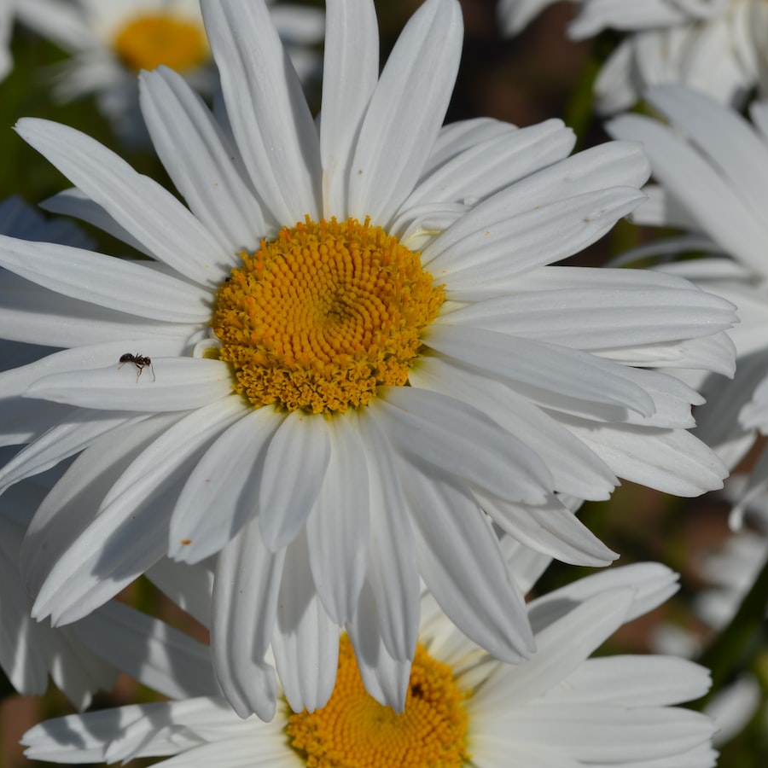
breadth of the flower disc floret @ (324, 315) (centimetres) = 2.6
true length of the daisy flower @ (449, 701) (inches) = 3.2
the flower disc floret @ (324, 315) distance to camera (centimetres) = 21.1
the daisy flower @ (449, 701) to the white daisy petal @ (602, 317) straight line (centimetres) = 5.4
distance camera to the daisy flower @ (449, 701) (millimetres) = 223
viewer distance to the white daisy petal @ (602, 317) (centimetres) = 20.0
